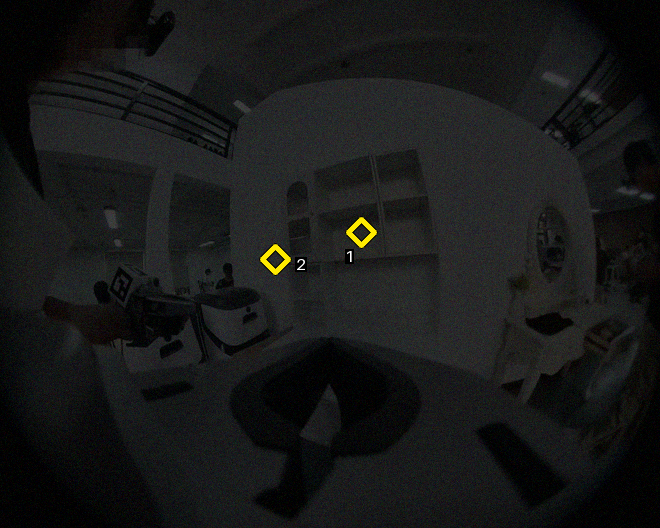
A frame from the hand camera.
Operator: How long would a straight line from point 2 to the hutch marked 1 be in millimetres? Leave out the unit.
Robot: 849
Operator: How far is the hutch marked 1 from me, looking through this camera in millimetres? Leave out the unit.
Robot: 1114
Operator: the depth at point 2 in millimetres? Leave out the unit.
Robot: 1454
